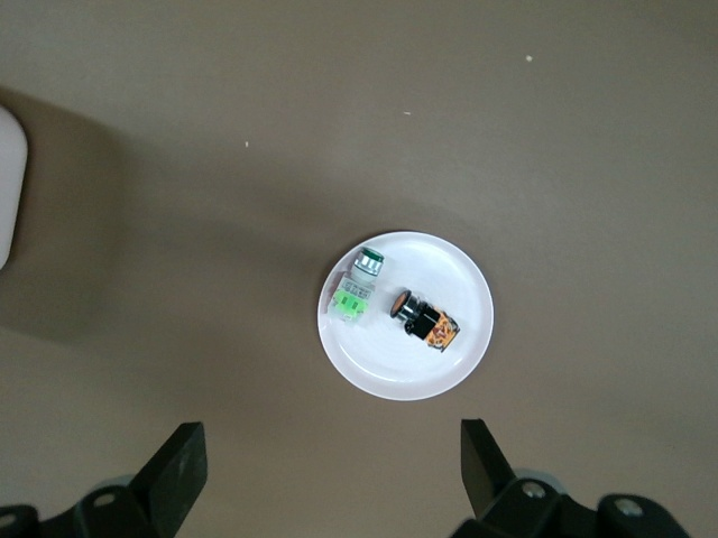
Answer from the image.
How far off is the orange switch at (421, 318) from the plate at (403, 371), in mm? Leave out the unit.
73
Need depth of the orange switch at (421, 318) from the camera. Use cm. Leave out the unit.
44.9
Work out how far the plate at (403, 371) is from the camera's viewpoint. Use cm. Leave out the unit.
48.4
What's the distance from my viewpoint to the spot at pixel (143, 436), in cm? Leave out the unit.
51.5
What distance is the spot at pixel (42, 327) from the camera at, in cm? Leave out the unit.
49.7
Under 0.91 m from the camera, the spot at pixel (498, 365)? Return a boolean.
True
